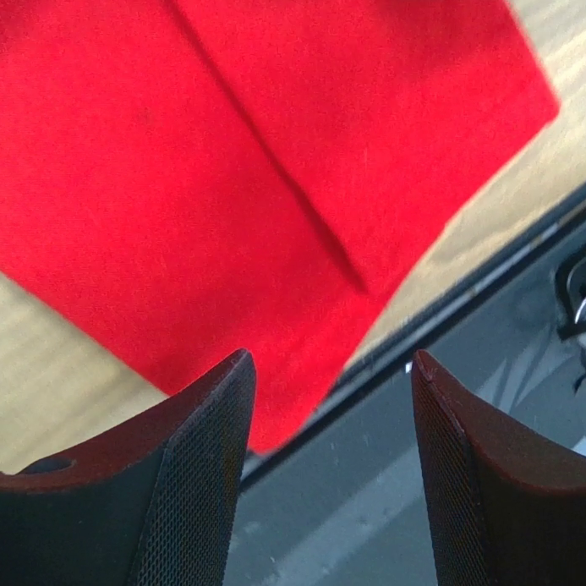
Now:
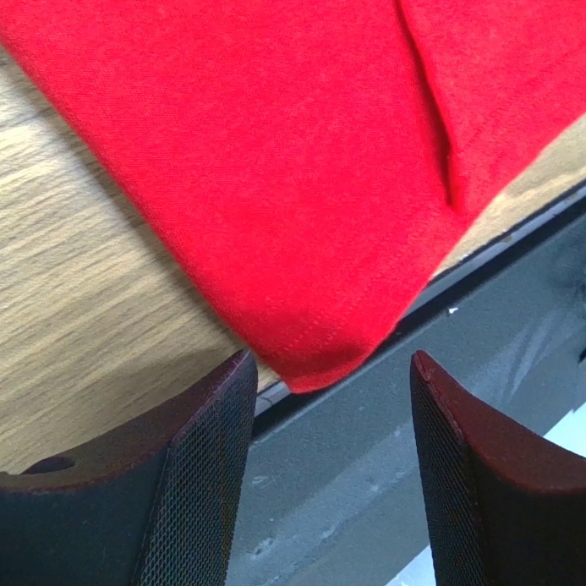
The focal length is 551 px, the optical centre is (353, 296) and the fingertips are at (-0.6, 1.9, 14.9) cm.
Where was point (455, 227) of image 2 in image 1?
[373, 304]
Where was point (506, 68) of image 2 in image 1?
[388, 173]
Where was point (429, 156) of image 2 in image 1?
[336, 254]
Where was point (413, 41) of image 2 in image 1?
[290, 178]
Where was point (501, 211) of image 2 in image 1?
[434, 277]
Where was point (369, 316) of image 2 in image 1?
[305, 392]
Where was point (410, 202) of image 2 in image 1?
[330, 291]
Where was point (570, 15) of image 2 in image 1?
[448, 115]
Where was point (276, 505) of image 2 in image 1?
[274, 547]
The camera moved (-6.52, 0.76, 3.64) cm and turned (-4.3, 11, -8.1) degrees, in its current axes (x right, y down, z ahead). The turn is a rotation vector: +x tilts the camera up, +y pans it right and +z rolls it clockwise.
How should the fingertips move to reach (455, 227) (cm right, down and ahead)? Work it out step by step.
In image 1: (373, 304)
Lens distortion: small
Corrected for the turn = (373, 304) rotated by (4.3, -11, 8.1) degrees = (268, 258)
Shift in x = 268 - 455 = -187 px
Pixels from centre = 268 - 353 = -85 px
Depth = (focal length * move right - pixels from centre * move ahead) / shift = (551 * (-6.52) - (-85) * 3.64) / (-187) = (-3592.52 - (-309.4)) / (-187) = -3283.12 / (-187) = 17.6 cm
Right of the camera = (x - centre x) * depth / focal length = (455 - 353) * 17.6 / 551 = 3.3 cm
Down from the camera = (y - centre y) * depth / focal length = (227 - 296) * 17.6 / 551 = -2.2 cm
From the fingertips = (right, down, depth) - fingertips = (3.3, -2.2, 17.6) - (-0.6, 1.9, 14.9) = (3.9, -4.1, 2.7) cm
Between the fingers? no
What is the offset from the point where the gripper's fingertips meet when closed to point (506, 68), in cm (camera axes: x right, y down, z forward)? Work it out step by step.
In image 1: (388, 173)
Lens distortion: small
Corrected for the turn = (388, 173) rotated by (4.3, -11, 8.1) degrees = (302, 127)
Shift in x = 302 - 506 = -204 px
Pixels from centre = 302 - 353 = -51 px
Depth = (focal length * move right - pixels from centre * move ahead) / shift = (551 * (-6.52) - (-51) * 3.64) / (-204) = (-3592.52 - (-185.64)) / (-204) = -3406.88 / (-204) = 16.7 cm
Right of the camera = (x - centre x) * depth / focal length = (506 - 353) * 16.7 / 551 = 4.6 cm
Down from the camera = (y - centre y) * depth / focal length = (68 - 296) * 16.7 / 551 = -6.9 cm
From the fingertips = (right, down, depth) - fingertips = (4.6, -6.9, 16.7) - (-0.6, 1.9, 14.9) = (5.2, -8.8, 1.8) cm
Between the fingers? no
